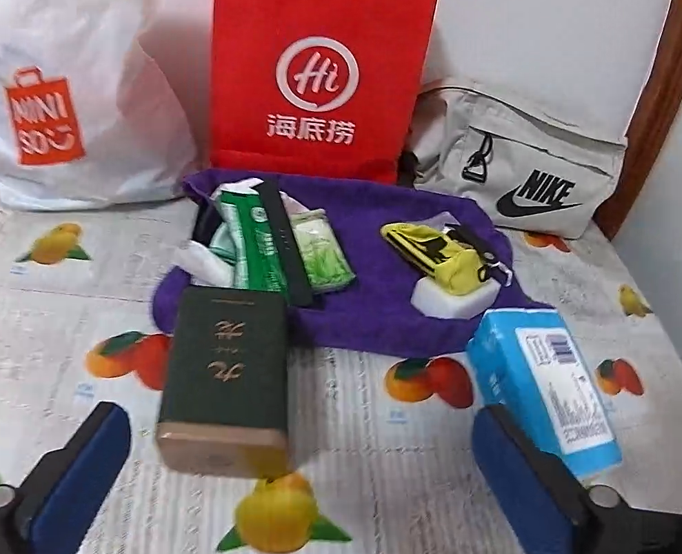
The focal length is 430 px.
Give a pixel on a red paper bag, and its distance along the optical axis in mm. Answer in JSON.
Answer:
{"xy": [319, 71], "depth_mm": 407}

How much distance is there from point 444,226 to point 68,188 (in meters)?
0.426

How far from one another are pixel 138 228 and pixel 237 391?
26.3cm

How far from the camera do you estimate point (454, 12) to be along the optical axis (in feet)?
1.588

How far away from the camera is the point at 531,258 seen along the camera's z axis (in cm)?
52.5

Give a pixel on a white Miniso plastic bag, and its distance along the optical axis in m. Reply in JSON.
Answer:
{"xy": [67, 85], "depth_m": 0.292}

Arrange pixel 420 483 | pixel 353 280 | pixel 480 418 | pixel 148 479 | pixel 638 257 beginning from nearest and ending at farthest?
1. pixel 480 418
2. pixel 148 479
3. pixel 420 483
4. pixel 353 280
5. pixel 638 257

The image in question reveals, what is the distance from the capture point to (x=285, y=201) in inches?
16.39

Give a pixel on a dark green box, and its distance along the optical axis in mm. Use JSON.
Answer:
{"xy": [226, 381], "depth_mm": 244}

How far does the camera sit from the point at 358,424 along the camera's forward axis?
0.310 meters

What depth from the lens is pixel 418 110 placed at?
1.737 ft

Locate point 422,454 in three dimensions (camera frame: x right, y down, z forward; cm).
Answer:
(6.5, 13.5, 30.2)

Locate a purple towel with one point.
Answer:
[378, 305]

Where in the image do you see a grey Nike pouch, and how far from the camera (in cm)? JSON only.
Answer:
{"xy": [523, 167], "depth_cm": 49.6}

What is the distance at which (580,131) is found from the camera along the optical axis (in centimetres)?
50.0

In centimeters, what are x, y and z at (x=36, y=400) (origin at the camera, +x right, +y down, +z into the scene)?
(-23.2, 9.5, 25.4)

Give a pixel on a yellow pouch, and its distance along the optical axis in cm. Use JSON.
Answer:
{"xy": [447, 250], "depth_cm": 40.2}

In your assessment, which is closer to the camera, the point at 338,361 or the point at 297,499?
the point at 297,499

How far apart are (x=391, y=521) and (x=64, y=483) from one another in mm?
248

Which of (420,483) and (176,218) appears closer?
(420,483)

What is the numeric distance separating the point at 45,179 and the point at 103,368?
0.744ft

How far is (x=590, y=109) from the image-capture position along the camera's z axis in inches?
23.79

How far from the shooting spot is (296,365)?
337 millimetres
